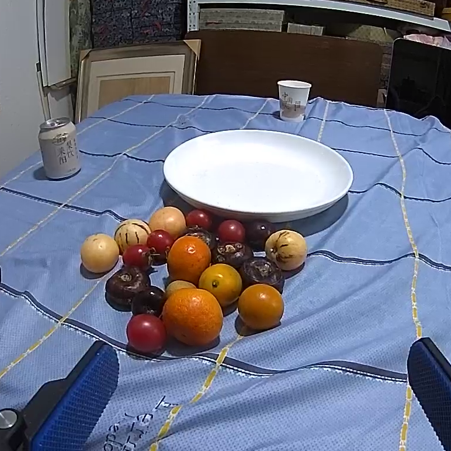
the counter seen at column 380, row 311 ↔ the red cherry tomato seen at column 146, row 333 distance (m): 0.21
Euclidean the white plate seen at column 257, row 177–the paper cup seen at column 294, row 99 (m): 0.31
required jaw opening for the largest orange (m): 0.05
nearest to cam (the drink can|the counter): counter
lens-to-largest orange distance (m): 0.26
